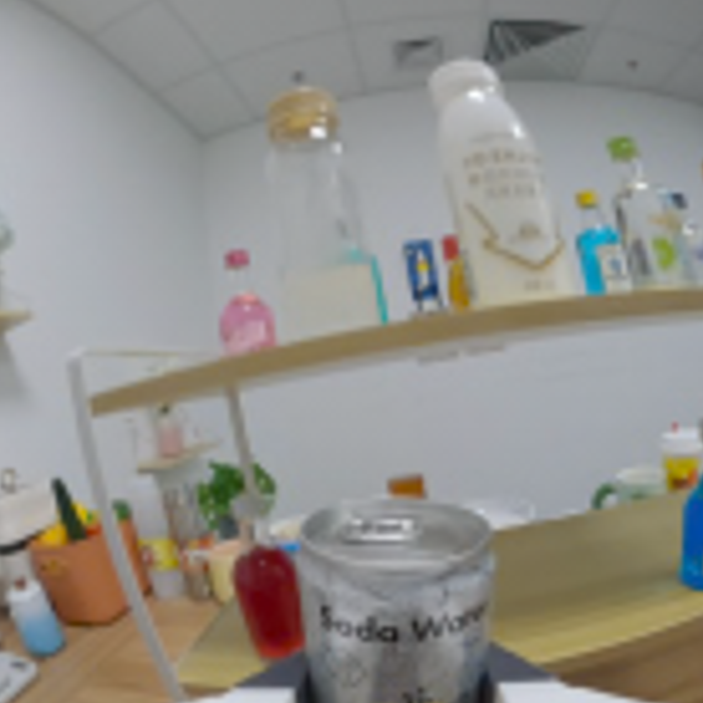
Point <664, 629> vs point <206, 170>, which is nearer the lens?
That's point <664, 629>.
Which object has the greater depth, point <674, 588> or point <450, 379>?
I think point <450, 379>.
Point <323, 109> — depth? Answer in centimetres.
Roughly 21.6 centimetres.
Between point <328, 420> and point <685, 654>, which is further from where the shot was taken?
Point <328, 420> lies farther out.
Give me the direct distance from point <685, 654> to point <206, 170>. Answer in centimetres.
Roughly 261.9 centimetres.
